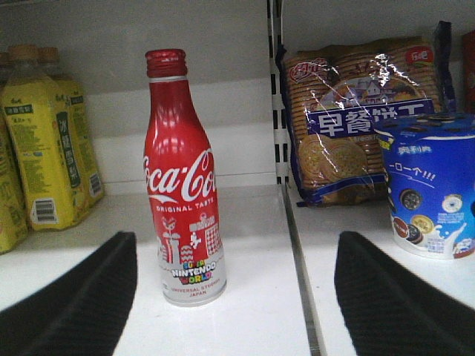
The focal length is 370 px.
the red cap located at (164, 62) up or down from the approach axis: Up
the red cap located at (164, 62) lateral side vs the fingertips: Left
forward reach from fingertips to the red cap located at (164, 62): 149 mm
